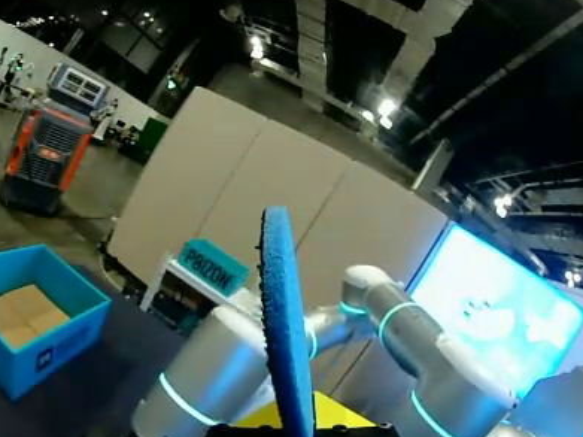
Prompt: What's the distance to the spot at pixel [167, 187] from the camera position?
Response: about 8.4 ft

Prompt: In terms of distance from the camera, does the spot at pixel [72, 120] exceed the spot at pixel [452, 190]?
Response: nope

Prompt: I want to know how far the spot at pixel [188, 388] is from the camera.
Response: about 0.9 ft

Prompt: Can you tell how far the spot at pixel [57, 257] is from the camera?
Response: about 2.4 ft

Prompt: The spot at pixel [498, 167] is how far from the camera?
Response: about 17.6 ft

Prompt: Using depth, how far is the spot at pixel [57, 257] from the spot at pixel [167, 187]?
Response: about 6.3 ft

